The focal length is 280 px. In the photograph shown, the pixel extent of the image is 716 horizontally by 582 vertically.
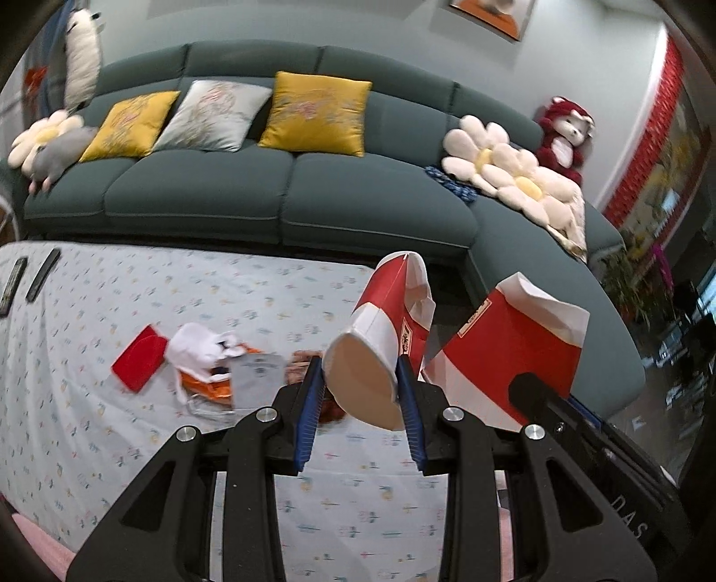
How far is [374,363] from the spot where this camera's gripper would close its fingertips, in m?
0.034

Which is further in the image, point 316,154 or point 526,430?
point 316,154

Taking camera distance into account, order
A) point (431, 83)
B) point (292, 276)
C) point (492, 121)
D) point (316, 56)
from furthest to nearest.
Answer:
point (492, 121) → point (431, 83) → point (316, 56) → point (292, 276)

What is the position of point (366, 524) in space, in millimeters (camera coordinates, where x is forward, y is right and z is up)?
(231, 8, -268)

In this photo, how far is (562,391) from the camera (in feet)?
0.347

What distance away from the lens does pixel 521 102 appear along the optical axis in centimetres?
123.4

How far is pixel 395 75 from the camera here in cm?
105.7

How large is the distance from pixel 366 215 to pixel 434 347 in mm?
553

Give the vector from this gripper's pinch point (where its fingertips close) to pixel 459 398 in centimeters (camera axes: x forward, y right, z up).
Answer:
(0.8, 5.6, -2.5)

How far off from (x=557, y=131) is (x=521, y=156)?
49.9 centimetres

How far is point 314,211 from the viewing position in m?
0.811

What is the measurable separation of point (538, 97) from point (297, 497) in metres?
2.187

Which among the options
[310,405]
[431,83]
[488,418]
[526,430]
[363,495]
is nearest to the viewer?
[526,430]

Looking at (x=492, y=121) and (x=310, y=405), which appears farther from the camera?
(x=492, y=121)

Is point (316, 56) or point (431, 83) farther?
point (431, 83)

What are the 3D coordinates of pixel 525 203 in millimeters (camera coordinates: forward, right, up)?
(1089, 789, 410)

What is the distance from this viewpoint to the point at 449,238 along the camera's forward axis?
929mm

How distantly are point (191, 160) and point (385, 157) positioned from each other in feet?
2.686

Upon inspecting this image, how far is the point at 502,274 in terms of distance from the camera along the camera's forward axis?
0.786 meters

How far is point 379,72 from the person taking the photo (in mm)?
1040

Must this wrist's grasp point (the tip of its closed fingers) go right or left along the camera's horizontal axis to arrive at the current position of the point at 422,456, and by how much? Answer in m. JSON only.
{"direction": "right", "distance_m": 0.018}

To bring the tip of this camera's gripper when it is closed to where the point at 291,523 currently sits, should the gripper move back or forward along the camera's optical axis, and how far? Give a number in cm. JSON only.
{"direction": "forward", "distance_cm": 8.5}

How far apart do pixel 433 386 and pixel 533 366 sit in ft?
0.224

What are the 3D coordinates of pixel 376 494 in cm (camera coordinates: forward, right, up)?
(26.1, 2.0, -24.1)

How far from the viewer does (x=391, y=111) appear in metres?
1.121

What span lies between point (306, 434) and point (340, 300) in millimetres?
387

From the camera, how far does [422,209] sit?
898 millimetres
